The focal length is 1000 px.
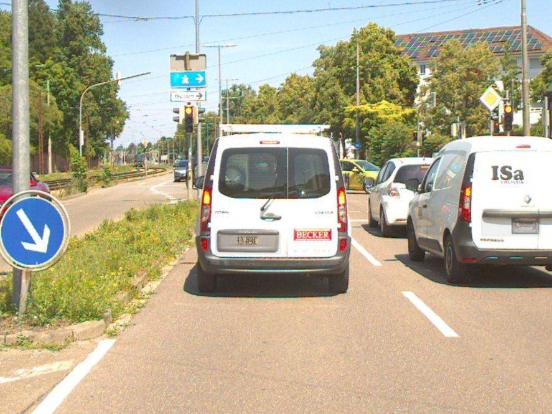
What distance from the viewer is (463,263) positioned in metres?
12.4

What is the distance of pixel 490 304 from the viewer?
10.6 m

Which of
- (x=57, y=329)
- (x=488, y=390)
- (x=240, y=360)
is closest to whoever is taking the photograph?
(x=488, y=390)

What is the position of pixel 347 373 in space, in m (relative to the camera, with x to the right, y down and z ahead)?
(0.51, 1.13, 7.19)

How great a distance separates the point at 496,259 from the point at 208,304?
356 cm

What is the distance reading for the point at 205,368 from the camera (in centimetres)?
743

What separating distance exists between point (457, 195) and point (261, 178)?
252 cm

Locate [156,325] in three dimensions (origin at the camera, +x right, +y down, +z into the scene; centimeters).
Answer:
(-110, 104, 932)

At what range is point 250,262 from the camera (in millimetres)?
11042

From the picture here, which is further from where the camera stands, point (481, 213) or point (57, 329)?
point (481, 213)

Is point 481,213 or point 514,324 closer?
point 514,324

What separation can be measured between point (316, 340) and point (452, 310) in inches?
86.1

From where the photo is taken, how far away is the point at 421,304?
35.0ft

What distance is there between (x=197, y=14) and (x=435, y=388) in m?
29.4

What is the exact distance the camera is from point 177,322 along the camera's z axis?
9.50 metres

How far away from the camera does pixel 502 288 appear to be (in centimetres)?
1201

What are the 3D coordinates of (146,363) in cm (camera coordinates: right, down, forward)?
(-96, 110, 753)

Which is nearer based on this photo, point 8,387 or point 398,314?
point 8,387

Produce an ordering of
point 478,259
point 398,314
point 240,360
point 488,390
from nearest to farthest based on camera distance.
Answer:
point 488,390, point 240,360, point 398,314, point 478,259

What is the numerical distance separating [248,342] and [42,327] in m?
1.77

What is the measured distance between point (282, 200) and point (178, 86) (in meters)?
22.2

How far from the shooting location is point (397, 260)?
15.3 metres

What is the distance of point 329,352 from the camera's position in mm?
8036
